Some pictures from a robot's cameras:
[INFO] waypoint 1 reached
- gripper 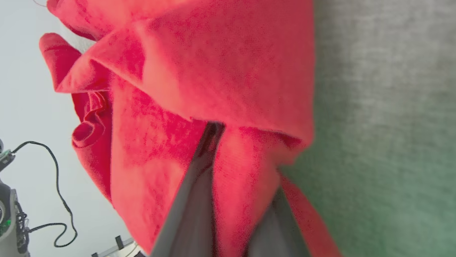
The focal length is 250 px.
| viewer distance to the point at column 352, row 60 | 73 mm |
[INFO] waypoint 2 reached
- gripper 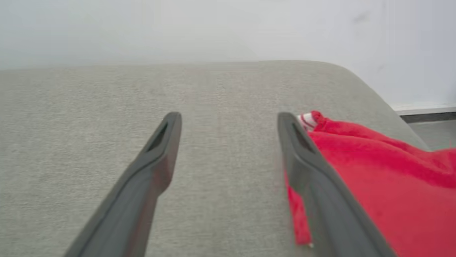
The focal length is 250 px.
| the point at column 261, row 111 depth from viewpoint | 316 mm |
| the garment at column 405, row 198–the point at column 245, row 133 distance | 161 mm |
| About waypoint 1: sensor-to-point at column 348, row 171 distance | 89 mm |
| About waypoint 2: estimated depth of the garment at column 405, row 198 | 215 mm |
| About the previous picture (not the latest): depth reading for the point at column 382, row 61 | 68 mm |
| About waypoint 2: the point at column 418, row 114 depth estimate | 763 mm |
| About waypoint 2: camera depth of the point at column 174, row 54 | 566 mm |
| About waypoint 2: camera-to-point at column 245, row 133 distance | 284 mm |
